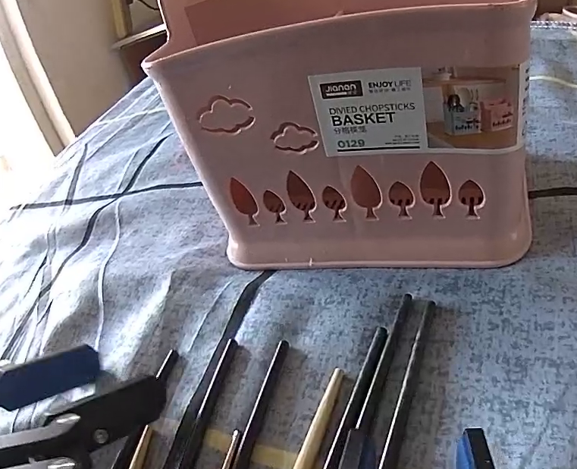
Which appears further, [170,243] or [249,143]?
[170,243]

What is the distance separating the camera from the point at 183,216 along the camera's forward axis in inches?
11.29

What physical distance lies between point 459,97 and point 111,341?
0.623 ft

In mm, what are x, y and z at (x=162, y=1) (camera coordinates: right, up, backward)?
(-62, 105, -188)

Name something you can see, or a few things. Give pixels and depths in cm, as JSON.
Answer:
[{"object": "pink divided chopstick basket", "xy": [282, 96], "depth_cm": 16.8}]

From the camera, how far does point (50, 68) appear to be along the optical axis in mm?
1252

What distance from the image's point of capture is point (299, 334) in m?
0.18

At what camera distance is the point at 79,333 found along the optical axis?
235 mm

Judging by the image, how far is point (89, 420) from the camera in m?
0.15

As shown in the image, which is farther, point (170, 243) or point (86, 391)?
point (170, 243)

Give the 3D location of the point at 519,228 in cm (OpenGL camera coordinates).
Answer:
(9.6, 0.5, -18.0)

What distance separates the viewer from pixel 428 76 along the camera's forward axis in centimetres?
14.5

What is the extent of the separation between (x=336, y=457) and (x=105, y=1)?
162.5 cm

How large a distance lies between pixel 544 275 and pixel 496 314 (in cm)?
2.9

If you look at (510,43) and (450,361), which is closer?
(510,43)

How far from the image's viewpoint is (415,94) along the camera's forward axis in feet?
0.49

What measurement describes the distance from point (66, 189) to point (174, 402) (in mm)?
300

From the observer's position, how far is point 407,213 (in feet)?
0.62
